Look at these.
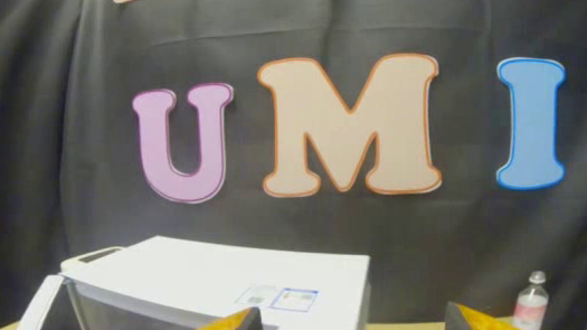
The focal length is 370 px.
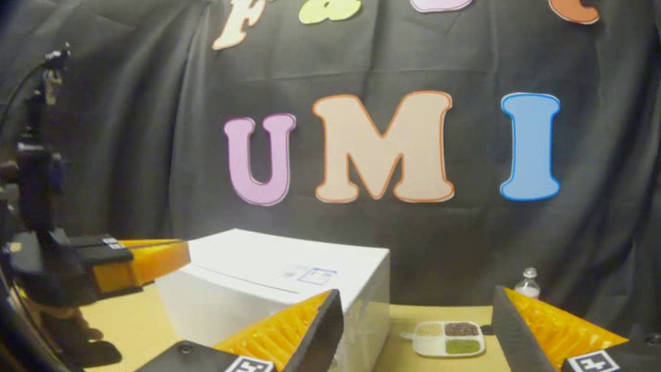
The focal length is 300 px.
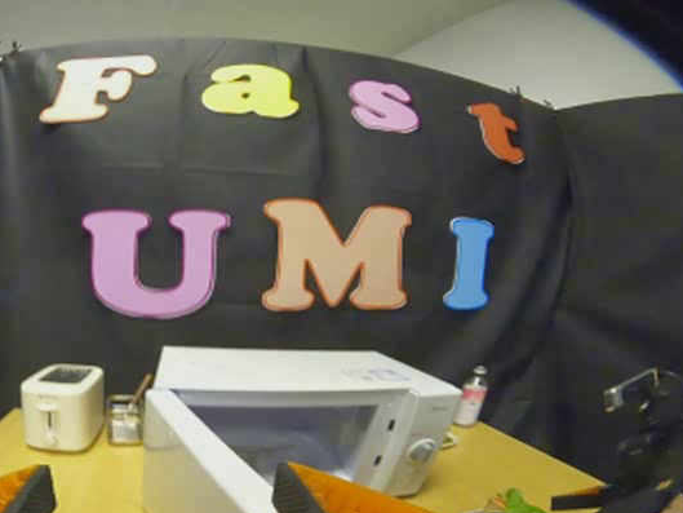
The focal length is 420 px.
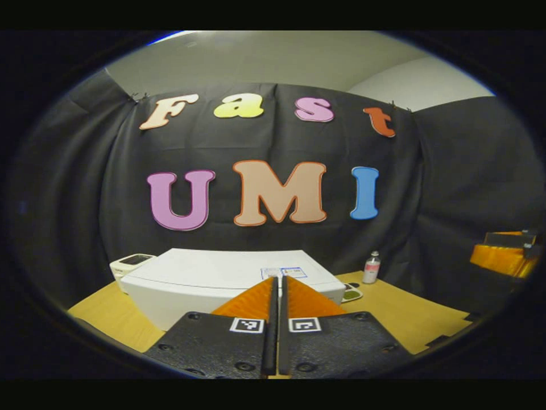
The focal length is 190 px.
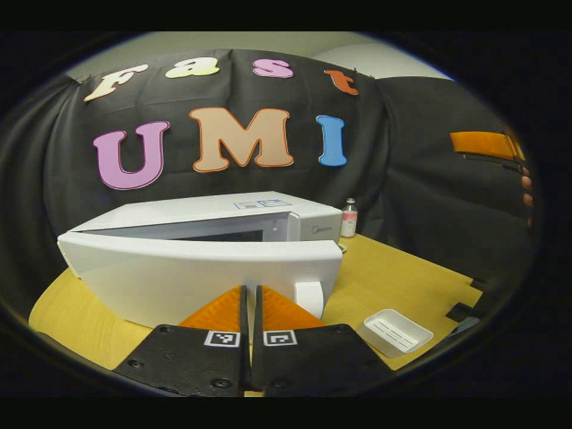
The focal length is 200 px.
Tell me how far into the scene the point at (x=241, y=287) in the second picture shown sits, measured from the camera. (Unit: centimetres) Around 44.5 cm.
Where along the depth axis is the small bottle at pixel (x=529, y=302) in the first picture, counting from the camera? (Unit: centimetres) Its depth is about 52.5 cm.
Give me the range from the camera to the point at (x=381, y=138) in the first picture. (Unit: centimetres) Close to 71.7 cm.
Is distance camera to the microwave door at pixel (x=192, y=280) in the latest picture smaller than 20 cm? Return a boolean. True
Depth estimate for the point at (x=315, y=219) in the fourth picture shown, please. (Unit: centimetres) About 71.2 cm from the camera.
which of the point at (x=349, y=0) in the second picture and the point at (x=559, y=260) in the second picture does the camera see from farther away The point at (x=349, y=0) in the second picture, by depth.
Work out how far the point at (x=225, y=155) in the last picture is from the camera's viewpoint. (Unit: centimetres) It's about 60.2 cm away.
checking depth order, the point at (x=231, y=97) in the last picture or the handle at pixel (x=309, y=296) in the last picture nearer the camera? The handle at pixel (x=309, y=296) in the last picture is nearer the lens.
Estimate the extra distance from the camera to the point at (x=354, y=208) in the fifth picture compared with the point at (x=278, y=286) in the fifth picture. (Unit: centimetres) Close to 56.9 cm.
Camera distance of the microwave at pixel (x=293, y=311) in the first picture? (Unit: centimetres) The depth is 38.5 cm.
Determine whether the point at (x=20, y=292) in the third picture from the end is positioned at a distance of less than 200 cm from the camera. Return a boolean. True
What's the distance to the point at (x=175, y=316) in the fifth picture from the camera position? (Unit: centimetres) About 16.3 cm.
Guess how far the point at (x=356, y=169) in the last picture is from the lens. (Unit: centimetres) 72.5 cm or so.
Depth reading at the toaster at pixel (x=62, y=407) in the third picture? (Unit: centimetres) 51.4 cm.
